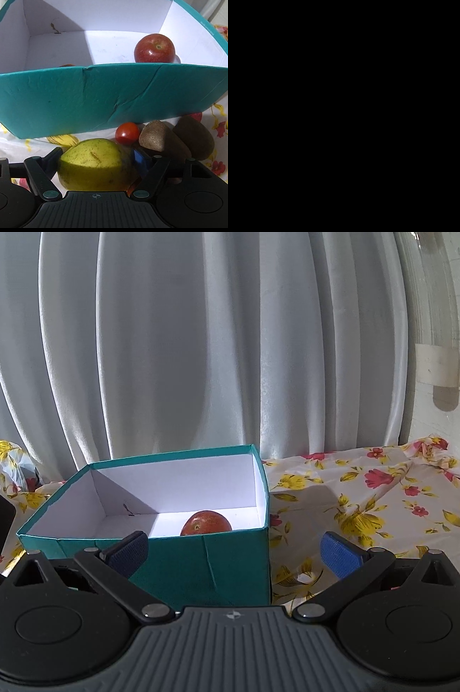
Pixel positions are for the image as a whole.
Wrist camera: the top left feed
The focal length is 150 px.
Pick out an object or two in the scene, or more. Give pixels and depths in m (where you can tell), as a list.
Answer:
- small tomato (127,133): 0.164 m
- orange-red fruit (67,65)
- red apple (154,49): 0.204 m
- yellow-green pear (95,163): 0.104 m
- teal cardboard box (64,100): 0.103 m

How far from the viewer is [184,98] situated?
0.507 ft

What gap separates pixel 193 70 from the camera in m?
0.107

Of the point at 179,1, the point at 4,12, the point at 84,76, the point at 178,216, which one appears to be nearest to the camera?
the point at 178,216

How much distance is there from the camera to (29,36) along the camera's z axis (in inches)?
8.98

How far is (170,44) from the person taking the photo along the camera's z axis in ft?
0.674

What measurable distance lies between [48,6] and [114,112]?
0.710 feet

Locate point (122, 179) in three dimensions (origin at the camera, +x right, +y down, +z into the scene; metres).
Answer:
(0.007, 0.049, 0.107)

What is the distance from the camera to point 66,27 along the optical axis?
0.805ft

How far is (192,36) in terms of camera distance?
8.77 inches

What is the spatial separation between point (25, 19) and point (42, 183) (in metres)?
0.267

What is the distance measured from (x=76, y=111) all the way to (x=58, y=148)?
0.037 meters

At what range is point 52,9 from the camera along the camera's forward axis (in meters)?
0.203

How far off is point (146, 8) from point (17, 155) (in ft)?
1.065

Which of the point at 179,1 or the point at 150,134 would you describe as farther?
the point at 179,1

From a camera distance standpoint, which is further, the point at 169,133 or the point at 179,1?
the point at 179,1

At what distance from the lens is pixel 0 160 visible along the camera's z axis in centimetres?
7.6

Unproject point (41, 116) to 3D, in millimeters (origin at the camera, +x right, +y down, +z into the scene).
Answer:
(-60, 3, 117)
